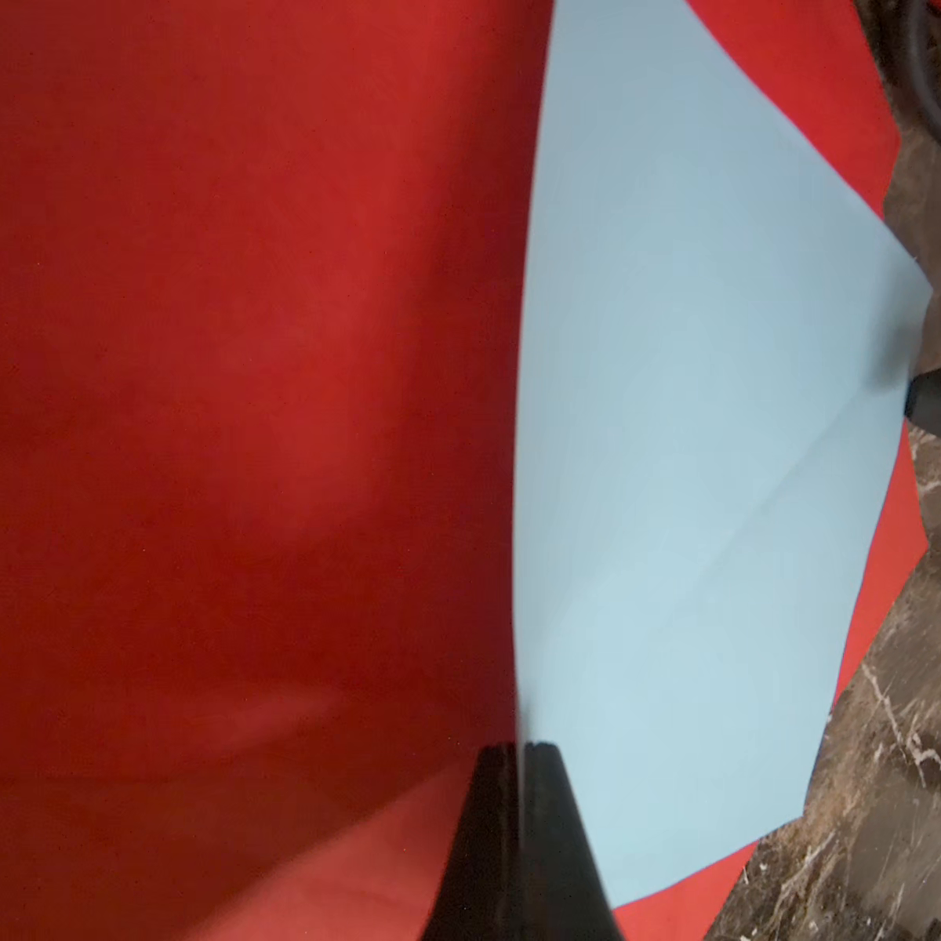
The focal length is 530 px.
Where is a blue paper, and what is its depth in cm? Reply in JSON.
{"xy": [723, 302], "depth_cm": 10.9}
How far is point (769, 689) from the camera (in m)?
0.16
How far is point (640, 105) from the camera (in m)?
0.09
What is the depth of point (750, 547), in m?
0.13
